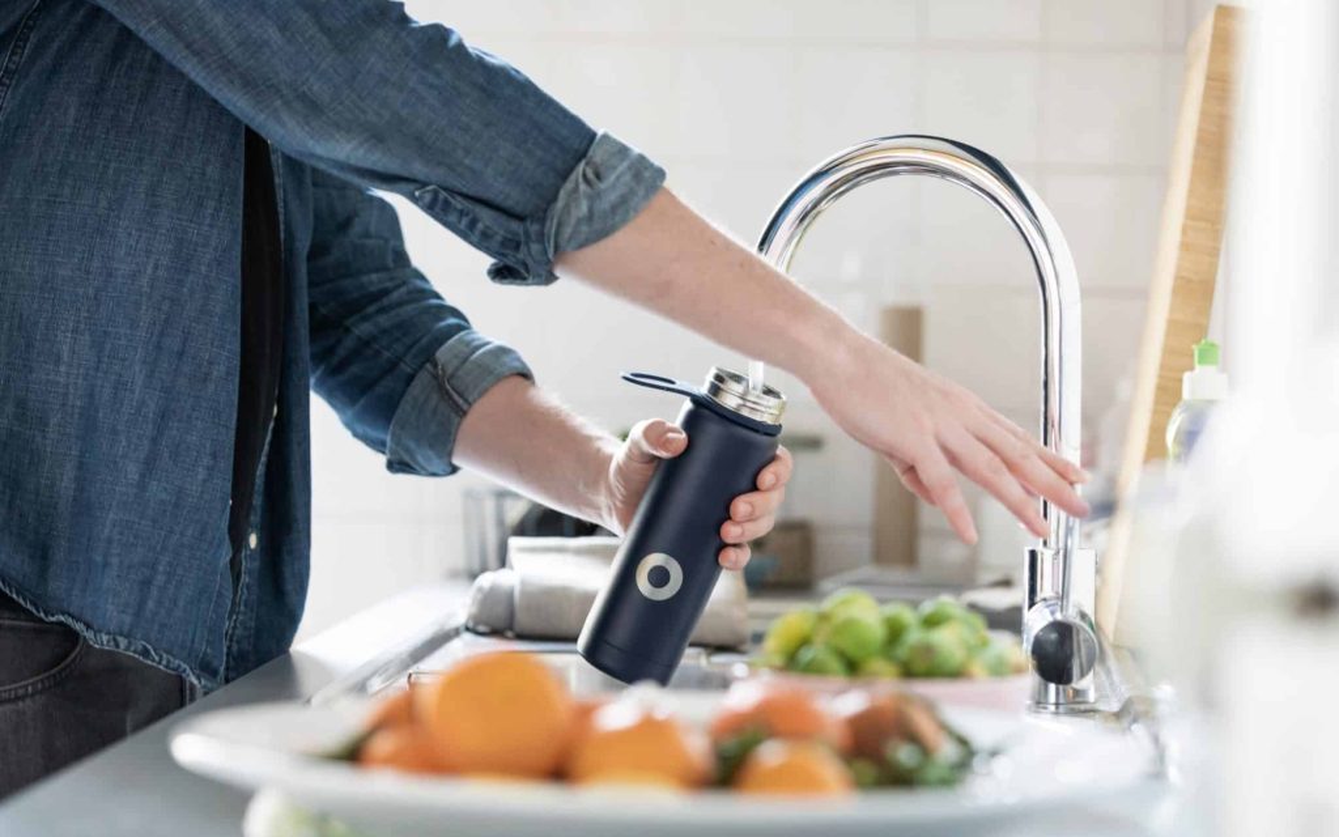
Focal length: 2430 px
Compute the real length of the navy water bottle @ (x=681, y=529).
0.2 metres
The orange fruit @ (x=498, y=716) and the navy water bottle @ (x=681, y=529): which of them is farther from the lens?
the navy water bottle
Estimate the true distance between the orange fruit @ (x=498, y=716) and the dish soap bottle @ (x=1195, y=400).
0.9 metres
